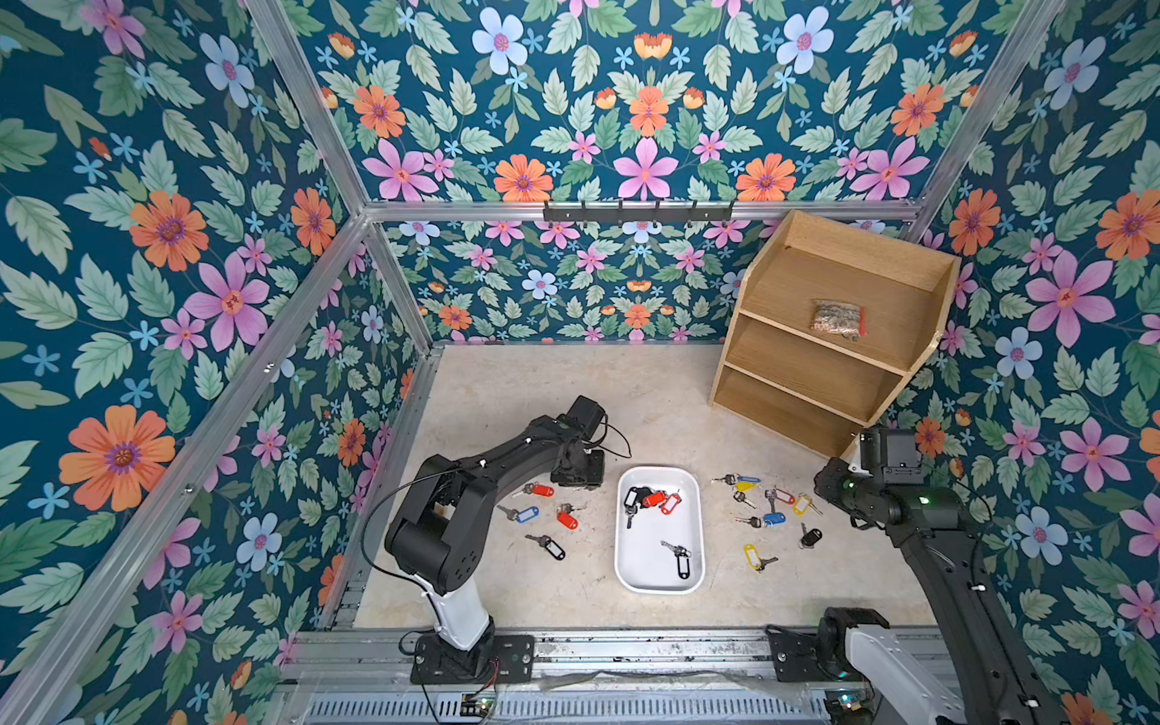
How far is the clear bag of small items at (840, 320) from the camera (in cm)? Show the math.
Opposite edges: (812, 317), (868, 324)
True size ≈ 9.7 cm
Size in the image = √((868 − 812)² + (324 − 317)²) = 56 px
Focal length ≈ 440 px
Distance = focal length × true size / size in the image = 440 × 9.7 / 56 = 76.2 cm
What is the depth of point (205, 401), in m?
0.620
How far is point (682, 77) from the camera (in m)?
0.768
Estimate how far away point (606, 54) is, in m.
0.742
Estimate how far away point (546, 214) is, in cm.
93.4
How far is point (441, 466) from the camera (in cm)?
50.5
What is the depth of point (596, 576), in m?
0.843
